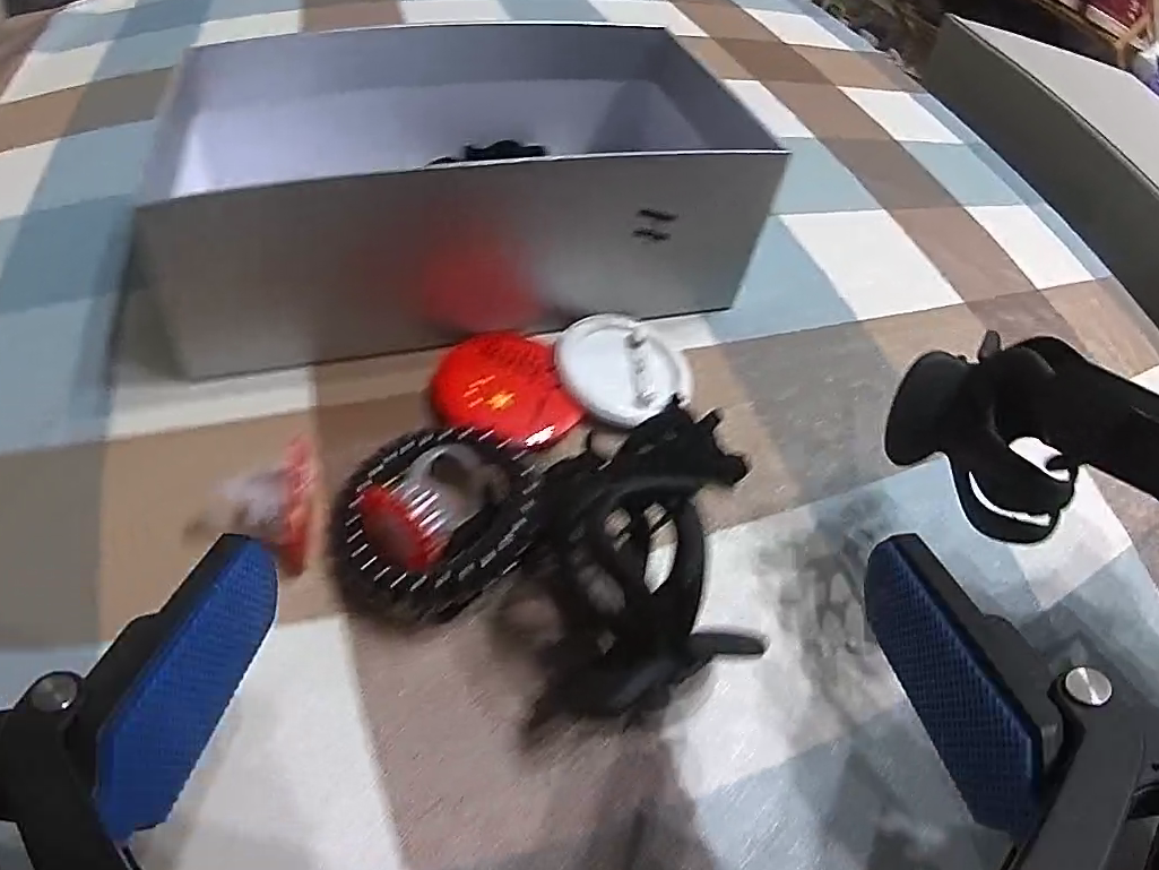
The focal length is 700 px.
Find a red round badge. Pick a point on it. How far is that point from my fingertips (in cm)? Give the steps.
Where the fingertips would meet: pixel (568, 528), depth ≈ 13.1 cm
Red round badge: pixel (496, 382), depth ≈ 19.2 cm
Ahead = object depth − fingertip depth = 19.2 − 13.1 = 6.1 cm
Right of the fingertips ≈ -2.0 cm
Down from the fingertips ≈ -2.5 cm
Distance = √(ahead² + right² + down²) = √(6.1² + (-2.0)² + (-2.5)²) = 6.9 cm
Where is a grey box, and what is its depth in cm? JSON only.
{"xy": [301, 230], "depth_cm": 16.0}
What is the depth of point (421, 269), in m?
0.18
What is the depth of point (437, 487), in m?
0.16
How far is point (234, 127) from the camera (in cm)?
22.3
